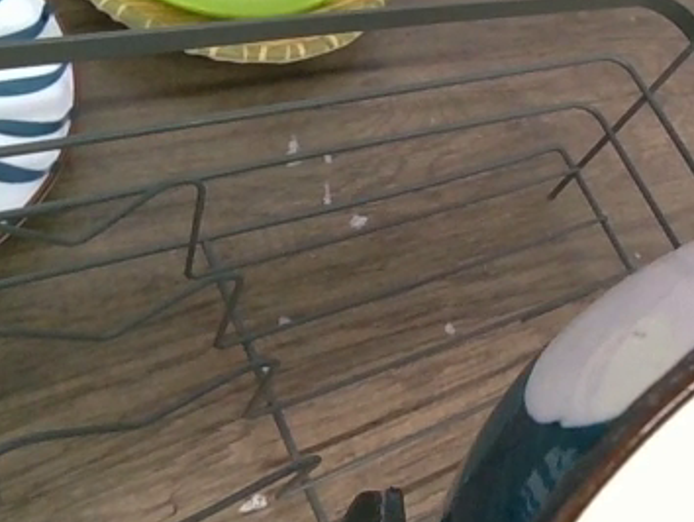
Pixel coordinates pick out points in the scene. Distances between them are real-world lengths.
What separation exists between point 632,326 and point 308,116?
32.1 cm

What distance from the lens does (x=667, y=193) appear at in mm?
434

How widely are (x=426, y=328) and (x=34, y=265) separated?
6.43 inches

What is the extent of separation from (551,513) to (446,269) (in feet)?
0.985

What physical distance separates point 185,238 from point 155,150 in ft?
0.150

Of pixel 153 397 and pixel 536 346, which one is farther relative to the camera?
pixel 536 346

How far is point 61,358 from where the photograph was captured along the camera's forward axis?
0.985ft

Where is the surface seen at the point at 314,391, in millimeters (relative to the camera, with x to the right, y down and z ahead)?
(-13, 54, 321)

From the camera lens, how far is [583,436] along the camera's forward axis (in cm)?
6.8

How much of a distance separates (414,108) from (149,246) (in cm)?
15.8

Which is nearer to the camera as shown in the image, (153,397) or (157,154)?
(153,397)

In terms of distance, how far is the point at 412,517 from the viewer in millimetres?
308

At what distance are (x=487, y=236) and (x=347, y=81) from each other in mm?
108

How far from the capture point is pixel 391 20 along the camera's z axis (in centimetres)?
27.4

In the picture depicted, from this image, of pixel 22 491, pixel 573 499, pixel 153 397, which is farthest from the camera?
pixel 153 397

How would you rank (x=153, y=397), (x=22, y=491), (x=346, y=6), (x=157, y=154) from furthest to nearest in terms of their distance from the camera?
1. (x=346, y=6)
2. (x=157, y=154)
3. (x=153, y=397)
4. (x=22, y=491)

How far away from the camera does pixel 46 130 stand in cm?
32.9

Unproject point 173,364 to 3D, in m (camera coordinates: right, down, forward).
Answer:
(-0.067, 0.040, 0.310)

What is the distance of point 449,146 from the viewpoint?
0.401 metres

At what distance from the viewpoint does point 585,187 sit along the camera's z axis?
1.324 ft

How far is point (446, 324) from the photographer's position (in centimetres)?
35.2

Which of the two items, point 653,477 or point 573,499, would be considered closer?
point 573,499

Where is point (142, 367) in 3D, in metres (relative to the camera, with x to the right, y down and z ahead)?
(-0.078, 0.041, 0.307)
